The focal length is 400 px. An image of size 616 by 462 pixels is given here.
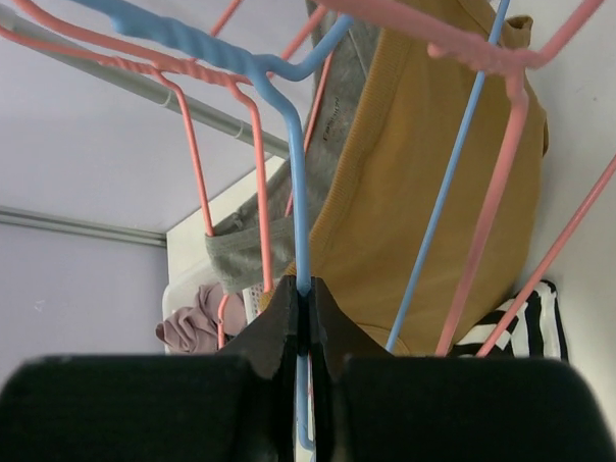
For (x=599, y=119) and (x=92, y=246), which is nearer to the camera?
(x=599, y=119)

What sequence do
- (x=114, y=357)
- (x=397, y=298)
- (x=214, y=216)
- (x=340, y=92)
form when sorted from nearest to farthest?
(x=114, y=357)
(x=397, y=298)
(x=340, y=92)
(x=214, y=216)

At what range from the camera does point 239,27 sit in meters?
0.538

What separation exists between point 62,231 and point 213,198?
1.162 ft

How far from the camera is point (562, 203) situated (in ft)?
1.535

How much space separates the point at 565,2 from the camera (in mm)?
505

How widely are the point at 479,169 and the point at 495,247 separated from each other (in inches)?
4.31

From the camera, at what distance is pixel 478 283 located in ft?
1.276

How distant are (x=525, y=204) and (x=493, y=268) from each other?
75mm

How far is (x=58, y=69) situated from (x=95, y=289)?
0.552 m

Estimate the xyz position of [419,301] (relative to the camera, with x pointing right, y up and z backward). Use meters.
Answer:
(0.087, -0.055, -0.309)

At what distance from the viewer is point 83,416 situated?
3.0cm

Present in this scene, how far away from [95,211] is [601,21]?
0.974 m

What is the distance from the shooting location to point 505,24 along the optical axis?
305 millimetres

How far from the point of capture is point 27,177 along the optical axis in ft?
2.472

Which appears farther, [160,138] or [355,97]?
[160,138]

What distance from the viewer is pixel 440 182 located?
0.919 feet

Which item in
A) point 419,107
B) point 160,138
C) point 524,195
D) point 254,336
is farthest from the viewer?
point 160,138

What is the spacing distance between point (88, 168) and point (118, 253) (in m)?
0.312

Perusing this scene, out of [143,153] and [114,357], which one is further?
[143,153]

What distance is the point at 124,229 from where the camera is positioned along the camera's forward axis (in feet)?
3.355

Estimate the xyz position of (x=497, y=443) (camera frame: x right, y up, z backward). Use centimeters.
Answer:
(1.4, -1.6, -2.9)

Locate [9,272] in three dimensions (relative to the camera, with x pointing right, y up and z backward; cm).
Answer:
(-61.7, -8.6, -81.7)
